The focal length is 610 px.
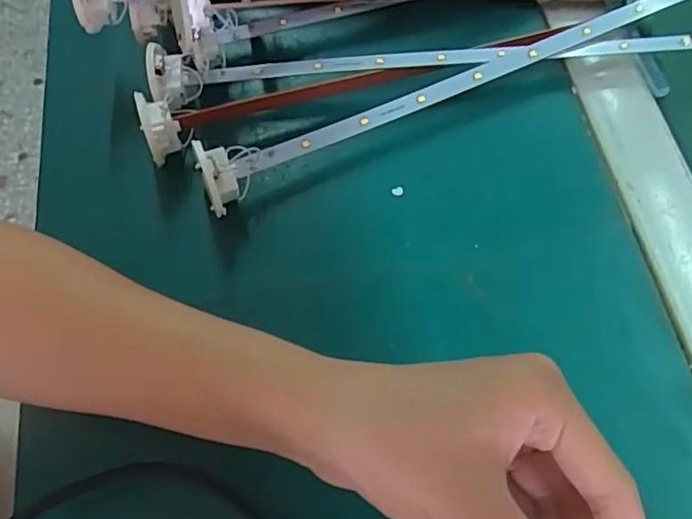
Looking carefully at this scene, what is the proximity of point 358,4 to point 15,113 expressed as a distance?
45.18 inches

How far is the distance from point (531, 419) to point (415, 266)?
0.383 feet

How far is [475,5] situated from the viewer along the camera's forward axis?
1.187 ft

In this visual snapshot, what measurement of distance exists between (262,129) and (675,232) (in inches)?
8.65

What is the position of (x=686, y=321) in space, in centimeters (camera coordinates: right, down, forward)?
(15.5, 2.8, 28.6)

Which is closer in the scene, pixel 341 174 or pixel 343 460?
pixel 343 460

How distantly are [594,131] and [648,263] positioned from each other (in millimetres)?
78

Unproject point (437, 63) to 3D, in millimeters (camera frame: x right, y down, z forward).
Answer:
(50, -106, 332)

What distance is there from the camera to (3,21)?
134.7cm

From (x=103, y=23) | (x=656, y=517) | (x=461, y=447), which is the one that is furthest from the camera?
(x=103, y=23)

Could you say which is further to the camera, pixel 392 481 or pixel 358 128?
pixel 358 128

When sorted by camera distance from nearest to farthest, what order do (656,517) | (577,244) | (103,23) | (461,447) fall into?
(461,447) < (656,517) < (577,244) < (103,23)

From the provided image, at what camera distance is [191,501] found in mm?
254

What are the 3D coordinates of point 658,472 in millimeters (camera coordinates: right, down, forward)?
(127, 87, 256)

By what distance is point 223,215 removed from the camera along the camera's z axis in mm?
306

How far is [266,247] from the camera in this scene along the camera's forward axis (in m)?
0.31

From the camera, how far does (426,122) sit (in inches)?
13.39

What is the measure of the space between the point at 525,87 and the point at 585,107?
34 mm

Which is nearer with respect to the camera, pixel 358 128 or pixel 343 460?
pixel 343 460

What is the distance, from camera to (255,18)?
340 millimetres

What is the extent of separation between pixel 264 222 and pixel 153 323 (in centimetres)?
10.3

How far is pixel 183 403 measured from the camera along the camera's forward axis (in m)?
0.22

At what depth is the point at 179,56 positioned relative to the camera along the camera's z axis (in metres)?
0.32
